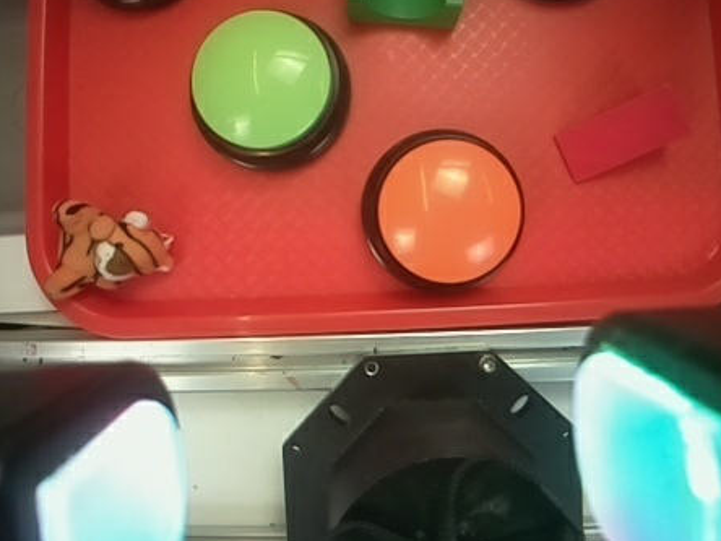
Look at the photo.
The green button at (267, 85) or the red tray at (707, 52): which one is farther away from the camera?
The red tray
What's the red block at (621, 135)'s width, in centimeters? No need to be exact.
3cm
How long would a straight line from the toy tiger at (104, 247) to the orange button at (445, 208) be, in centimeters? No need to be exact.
17cm
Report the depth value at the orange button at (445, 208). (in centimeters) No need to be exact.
26cm
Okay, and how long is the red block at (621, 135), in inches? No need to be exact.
3in
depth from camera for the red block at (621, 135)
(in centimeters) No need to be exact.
29cm
